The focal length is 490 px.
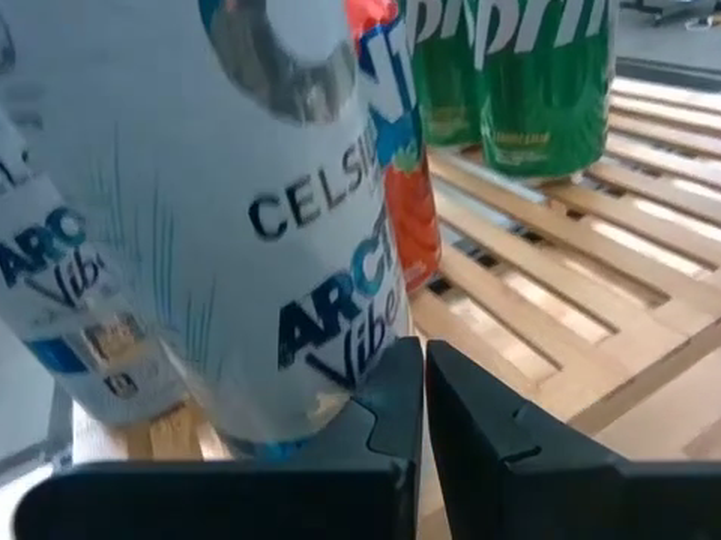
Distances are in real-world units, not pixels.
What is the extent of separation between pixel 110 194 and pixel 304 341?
3.9 cm

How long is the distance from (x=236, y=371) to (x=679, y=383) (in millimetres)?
351

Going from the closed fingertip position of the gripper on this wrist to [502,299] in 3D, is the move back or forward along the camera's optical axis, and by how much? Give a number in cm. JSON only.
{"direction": "forward", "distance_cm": 8.5}

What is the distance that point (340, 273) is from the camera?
85 mm

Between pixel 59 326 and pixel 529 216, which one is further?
pixel 529 216

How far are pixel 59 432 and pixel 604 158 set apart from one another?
1940 millimetres

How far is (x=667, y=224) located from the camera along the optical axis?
0.680ft

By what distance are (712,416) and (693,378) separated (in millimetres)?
32

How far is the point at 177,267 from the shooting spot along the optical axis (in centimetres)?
7.4

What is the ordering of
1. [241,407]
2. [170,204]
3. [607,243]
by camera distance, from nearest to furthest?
[170,204] < [241,407] < [607,243]

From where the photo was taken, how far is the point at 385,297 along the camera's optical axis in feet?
0.323

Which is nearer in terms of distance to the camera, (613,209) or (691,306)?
(691,306)

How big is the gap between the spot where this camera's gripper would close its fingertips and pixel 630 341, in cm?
9.6

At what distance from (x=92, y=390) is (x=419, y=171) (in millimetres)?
139

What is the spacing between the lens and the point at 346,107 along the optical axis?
0.252 ft

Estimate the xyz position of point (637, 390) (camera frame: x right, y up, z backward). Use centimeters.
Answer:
(9.1, -4.0, -15.6)

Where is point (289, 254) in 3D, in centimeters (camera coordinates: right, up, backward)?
(-1.1, 0.2, -7.7)

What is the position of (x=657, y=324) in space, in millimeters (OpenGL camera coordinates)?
(104, -19, -166)

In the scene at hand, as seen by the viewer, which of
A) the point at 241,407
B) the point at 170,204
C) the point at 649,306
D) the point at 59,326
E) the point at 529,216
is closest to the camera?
the point at 170,204

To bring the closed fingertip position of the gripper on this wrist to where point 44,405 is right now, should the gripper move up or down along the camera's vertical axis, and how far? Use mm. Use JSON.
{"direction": "down", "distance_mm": 481}

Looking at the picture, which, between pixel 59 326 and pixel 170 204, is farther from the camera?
pixel 59 326

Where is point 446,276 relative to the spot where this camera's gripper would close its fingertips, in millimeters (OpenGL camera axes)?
(24, 17, -104)

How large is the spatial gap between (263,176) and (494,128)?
0.668 ft

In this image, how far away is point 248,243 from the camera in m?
0.074

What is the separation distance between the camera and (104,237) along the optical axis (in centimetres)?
7.3

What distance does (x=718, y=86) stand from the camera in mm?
2526

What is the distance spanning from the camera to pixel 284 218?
74 mm
